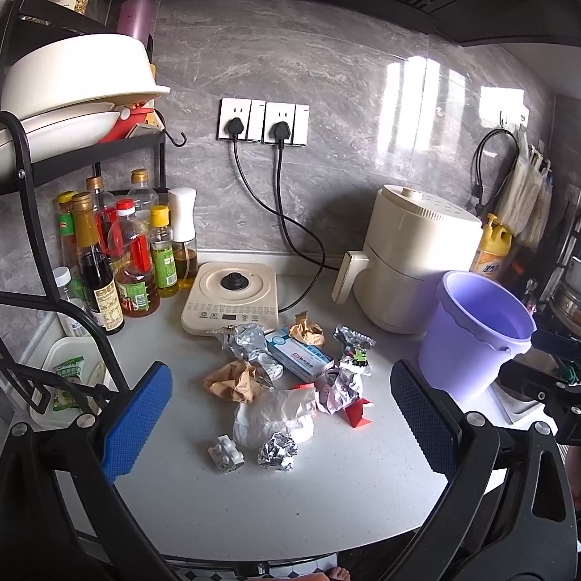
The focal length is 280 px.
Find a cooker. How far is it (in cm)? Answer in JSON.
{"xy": [231, 297], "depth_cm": 51.7}
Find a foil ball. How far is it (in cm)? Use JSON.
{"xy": [278, 452], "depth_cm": 27.1}
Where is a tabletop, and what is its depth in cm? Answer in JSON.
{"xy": [325, 492], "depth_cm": 25.8}
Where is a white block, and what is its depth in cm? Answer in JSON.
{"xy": [227, 454], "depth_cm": 27.2}
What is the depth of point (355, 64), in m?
0.412
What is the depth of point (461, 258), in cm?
41.6
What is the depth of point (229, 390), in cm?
33.7
